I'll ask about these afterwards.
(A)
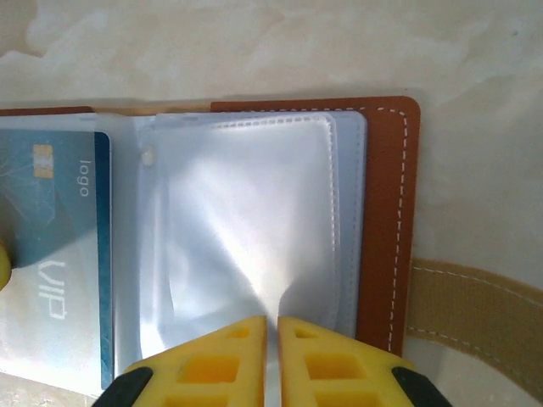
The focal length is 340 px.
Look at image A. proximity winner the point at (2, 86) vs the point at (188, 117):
The point at (188, 117).
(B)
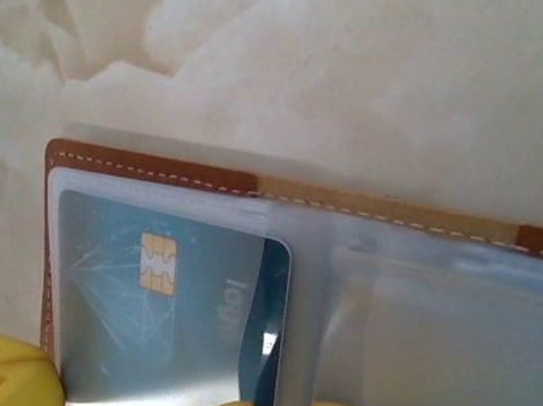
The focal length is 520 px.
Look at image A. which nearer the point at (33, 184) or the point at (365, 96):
The point at (365, 96).
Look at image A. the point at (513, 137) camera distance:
8 cm.
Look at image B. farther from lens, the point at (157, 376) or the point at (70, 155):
The point at (70, 155).
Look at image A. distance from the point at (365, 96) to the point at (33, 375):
15 cm.
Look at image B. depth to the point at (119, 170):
12 cm.
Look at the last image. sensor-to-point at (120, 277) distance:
10 cm.
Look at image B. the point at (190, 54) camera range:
10 cm.
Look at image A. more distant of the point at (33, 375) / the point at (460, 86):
The point at (33, 375).
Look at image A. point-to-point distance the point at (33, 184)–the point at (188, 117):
6 cm.
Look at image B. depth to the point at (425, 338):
8 cm.
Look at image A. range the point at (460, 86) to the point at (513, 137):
2 cm.
